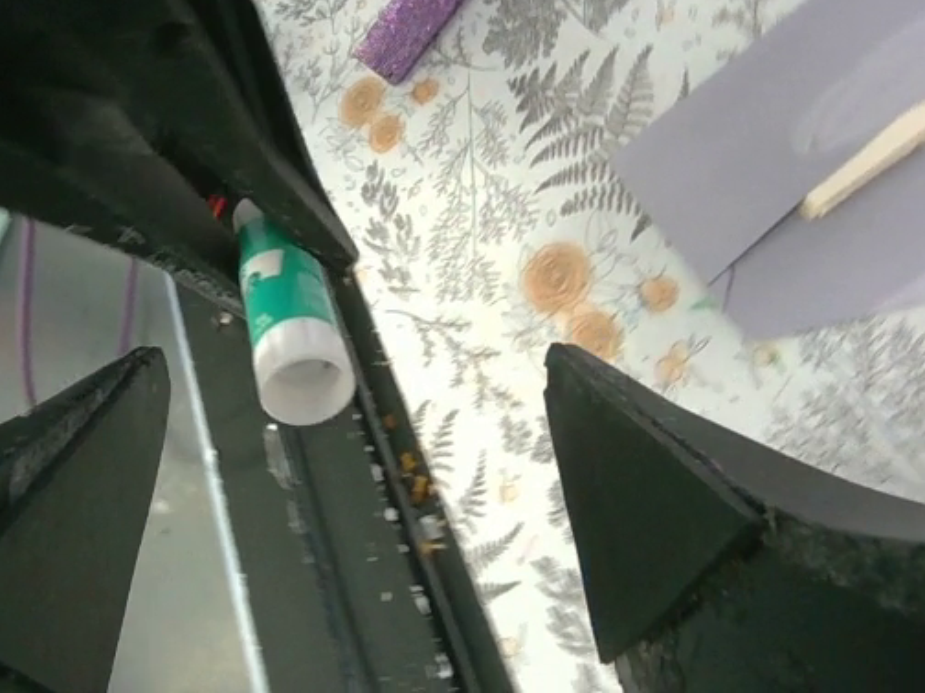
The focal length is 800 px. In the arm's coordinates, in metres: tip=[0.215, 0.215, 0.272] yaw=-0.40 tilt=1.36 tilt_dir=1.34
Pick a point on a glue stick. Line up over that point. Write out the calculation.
Glue stick: at (305, 382)
Going straight down, the gripper lands at: (752, 499)
Error right in the picture ≈ -0.017 m
Error up in the picture ≈ -0.001 m
Picture right, in the arm's axes = (cos(yaw), sin(yaw)) = (cos(-0.40), sin(-0.40)) = (0.921, -0.389)
Picture up, in the arm's axes = (-sin(yaw), cos(yaw)) = (0.389, 0.921)
Move = error right * picture right + error up * picture up = -0.017 * (0.921, -0.389) + (-0.001) * (0.389, 0.921) = (-0.016, 0.006) m
Target = tip + move = (0.215, 0.215) + (-0.016, 0.006) = (0.199, 0.221) m
Length of the move = sqrt((-0.016)^2 + 0.006^2) = 0.017 m
Lined up before the move (within 0.02 m)? 0.017 < 0.02, so yes
